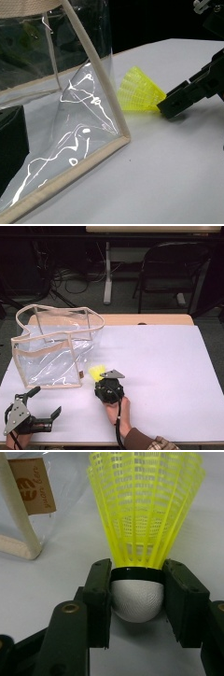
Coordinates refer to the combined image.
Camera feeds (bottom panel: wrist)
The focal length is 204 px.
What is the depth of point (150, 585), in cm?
8.0
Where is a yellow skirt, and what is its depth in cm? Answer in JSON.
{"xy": [146, 508], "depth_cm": 7.9}
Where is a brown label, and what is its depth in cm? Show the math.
Location: (31, 487)
Endpoints: (19, 489), (48, 481)
Size in the image = √((48 - 19)² + (489 - 481)²) = 30 px
Actual size ≈ 1.7 cm
Distance from the camera = focal length × actual size / size in the image = 204 × 1.7 / 30 = 11.6 cm
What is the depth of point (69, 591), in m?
0.119
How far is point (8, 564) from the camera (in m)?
0.136
